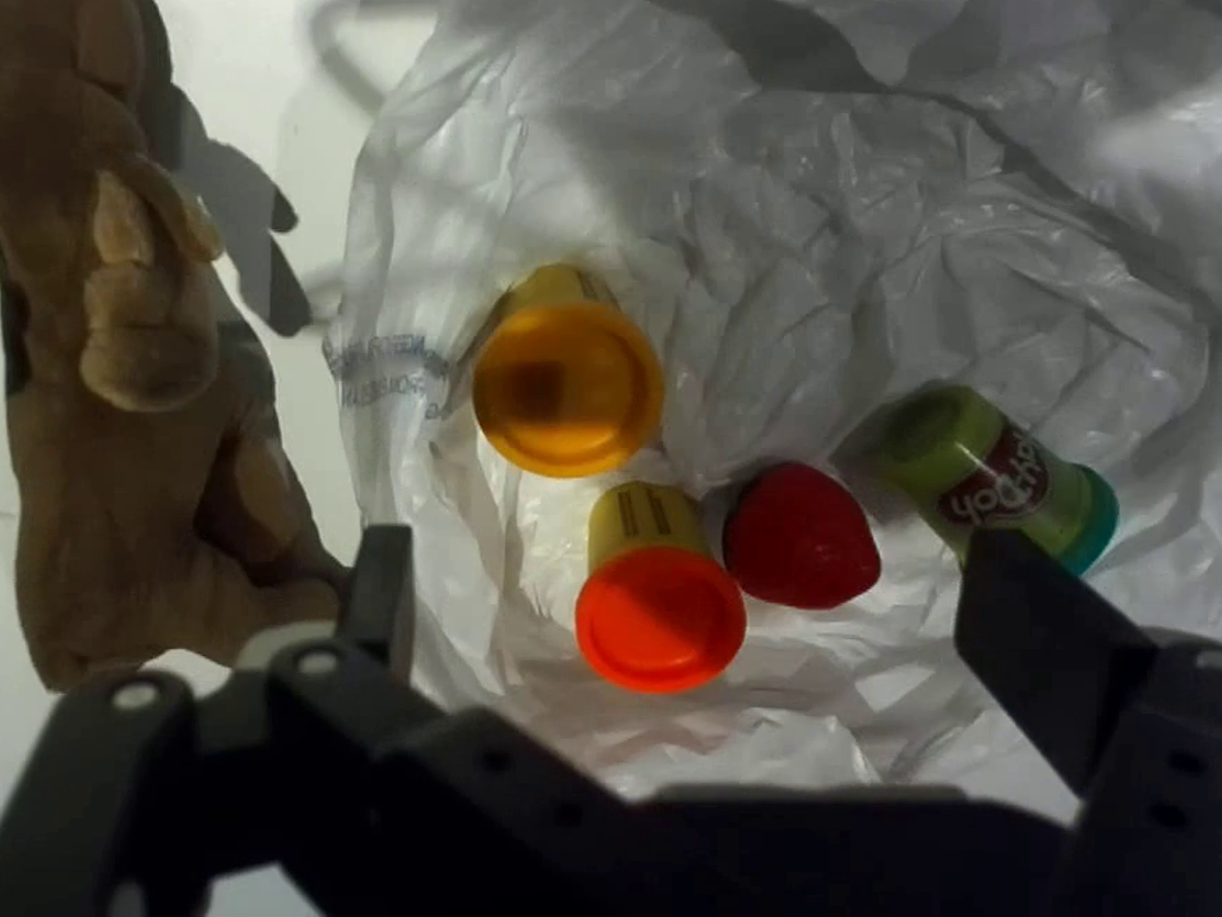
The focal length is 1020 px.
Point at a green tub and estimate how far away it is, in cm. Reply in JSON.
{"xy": [984, 472], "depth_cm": 29.8}
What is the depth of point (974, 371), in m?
0.320
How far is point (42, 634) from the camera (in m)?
0.259
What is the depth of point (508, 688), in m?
0.318
